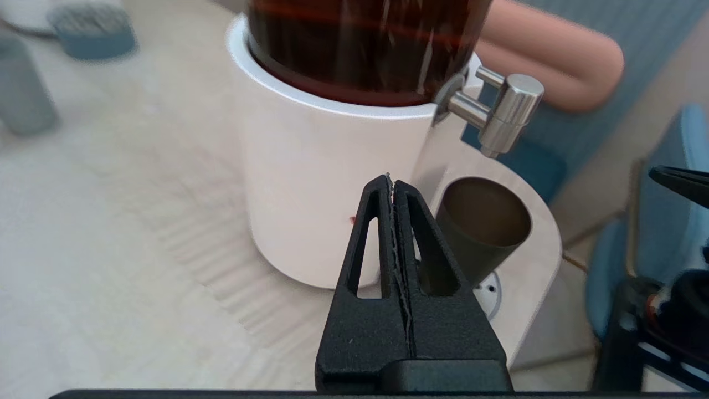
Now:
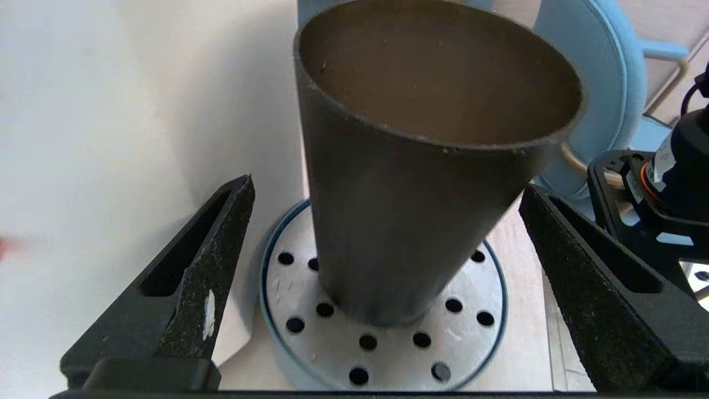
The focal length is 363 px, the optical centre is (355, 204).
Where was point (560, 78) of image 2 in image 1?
[527, 231]
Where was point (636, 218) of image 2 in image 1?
[632, 326]
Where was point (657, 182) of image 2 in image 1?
[656, 308]
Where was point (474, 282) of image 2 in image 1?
[485, 303]
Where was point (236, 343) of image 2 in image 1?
[368, 284]
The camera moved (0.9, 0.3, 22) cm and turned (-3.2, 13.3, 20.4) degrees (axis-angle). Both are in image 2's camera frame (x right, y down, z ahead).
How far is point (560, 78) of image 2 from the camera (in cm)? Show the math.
Same point in image 1: (527, 231)
Lens distortion: small
Without the rotation = (527, 231) rotated by (3.2, -13.3, -20.4) degrees = (430, 167)
Parallax in x = 430 - 560 = -130 px
Pixels from centre = 430 - 355 = 75 px
Depth = (focal length * move right - pixels from centre * move ahead) / parallax = (363 * 0.9 - 75 * 22) / (-130) = (326.7 - 1650) / (-130) = -1323.3 / (-130) = 10.2 cm
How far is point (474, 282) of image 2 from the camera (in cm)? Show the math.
Same point in image 1: (485, 303)
Lens distortion: small
Without the rotation = (485, 303) rotated by (3.2, -13.3, -20.4) degrees = (417, 243)
Parallax in x = 417 - 474 = -57 px
Pixels from centre = 417 - 355 = 62 px
Depth = (focal length * move right - pixels from centre * move ahead) / parallax = (363 * 0.9 - 62 * 22) / (-57) = (326.7 - 1364) / (-57) = -1037.3 / (-57) = 18.2 cm
